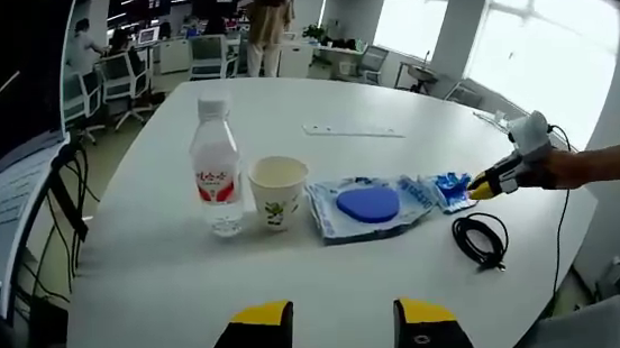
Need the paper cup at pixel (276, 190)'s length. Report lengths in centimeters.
approximately 9.2 centimeters
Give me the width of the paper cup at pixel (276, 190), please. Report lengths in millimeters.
approximately 61 millimeters
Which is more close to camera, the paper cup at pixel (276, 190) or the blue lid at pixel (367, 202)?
the paper cup
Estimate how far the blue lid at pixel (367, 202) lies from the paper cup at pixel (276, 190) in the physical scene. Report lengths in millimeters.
approximately 160 millimeters
